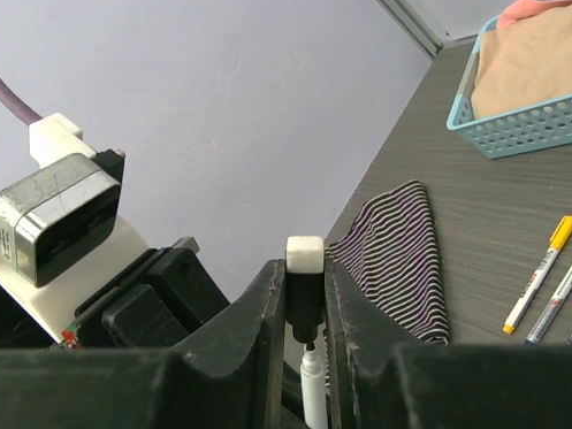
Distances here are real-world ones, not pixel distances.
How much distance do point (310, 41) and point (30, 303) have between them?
0.75 m

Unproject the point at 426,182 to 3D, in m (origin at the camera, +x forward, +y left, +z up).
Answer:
(0.692, -0.219, 0.050)

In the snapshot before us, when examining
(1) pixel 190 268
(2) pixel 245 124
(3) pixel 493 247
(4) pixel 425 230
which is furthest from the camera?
(2) pixel 245 124

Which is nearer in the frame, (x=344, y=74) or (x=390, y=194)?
(x=390, y=194)

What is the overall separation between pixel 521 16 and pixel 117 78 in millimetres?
598

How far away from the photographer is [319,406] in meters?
0.18

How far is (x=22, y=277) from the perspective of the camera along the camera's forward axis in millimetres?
186

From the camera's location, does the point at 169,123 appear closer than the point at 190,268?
No

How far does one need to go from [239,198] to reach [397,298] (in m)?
0.35

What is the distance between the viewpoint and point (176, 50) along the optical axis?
0.75 meters

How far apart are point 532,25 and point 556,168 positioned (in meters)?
0.20

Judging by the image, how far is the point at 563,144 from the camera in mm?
518

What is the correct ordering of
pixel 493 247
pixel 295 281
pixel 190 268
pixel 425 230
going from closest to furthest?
pixel 295 281 < pixel 190 268 < pixel 493 247 < pixel 425 230

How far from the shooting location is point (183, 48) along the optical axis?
2.462 ft

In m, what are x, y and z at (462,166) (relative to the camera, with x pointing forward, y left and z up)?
(0.645, -0.257, 0.070)

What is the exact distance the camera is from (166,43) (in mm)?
739

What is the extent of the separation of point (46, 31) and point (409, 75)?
25.81 inches

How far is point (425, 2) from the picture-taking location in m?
0.84

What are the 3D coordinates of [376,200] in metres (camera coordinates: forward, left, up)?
(0.706, -0.144, 0.022)

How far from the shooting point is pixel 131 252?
0.714 ft

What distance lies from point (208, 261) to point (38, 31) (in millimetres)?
440

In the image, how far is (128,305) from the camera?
187mm

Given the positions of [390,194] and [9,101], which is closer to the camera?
[9,101]
